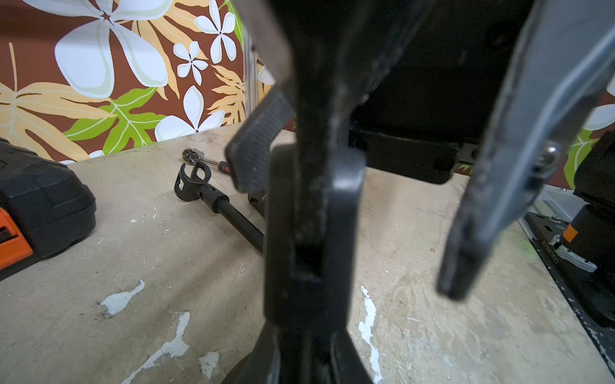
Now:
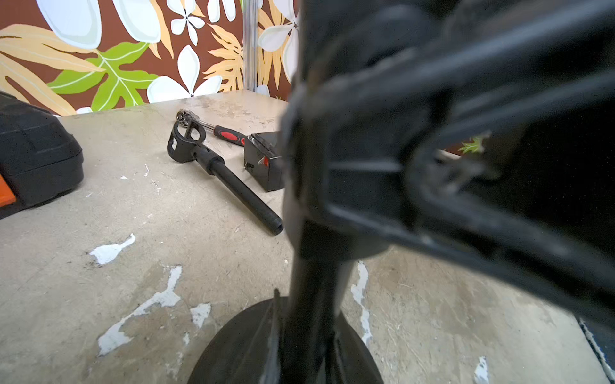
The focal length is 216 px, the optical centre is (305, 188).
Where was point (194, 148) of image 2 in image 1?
[200, 188]
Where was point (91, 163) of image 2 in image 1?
[102, 207]
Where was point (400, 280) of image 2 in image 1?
[408, 313]
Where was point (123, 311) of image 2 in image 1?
[133, 364]
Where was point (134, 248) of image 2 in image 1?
[143, 295]
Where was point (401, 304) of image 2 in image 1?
[411, 341]
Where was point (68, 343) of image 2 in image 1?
out of view
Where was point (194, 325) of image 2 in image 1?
[203, 376]
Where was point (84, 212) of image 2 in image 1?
[96, 260]
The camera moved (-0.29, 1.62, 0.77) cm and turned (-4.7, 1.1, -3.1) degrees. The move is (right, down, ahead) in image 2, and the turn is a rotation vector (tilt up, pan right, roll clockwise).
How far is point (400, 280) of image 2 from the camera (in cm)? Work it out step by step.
Same point in image 1: (408, 313)
Lens distortion: small, but non-square pixels can throw off triangulation
Estimated depth ≈ 20.1 cm
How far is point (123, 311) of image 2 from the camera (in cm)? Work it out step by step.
Same point in image 1: (133, 364)
Lens distortion: small, but non-square pixels can throw off triangulation
Estimated depth ≈ 14.6 cm
